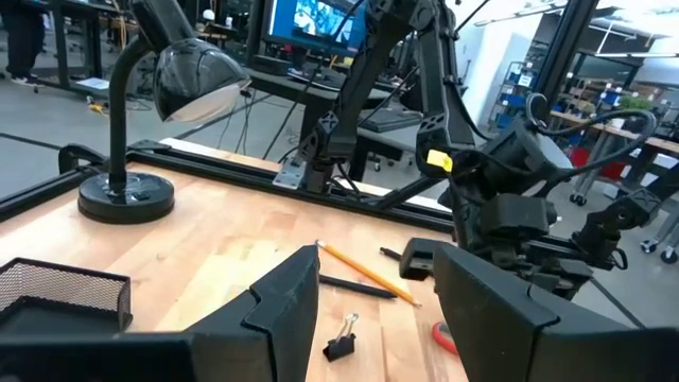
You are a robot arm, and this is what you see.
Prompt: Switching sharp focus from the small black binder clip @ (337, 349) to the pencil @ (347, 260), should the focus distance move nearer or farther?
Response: Farther

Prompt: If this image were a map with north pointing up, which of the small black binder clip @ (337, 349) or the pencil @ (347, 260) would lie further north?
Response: The pencil

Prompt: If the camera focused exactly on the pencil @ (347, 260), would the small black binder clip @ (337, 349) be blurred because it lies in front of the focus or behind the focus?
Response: In front of the focus

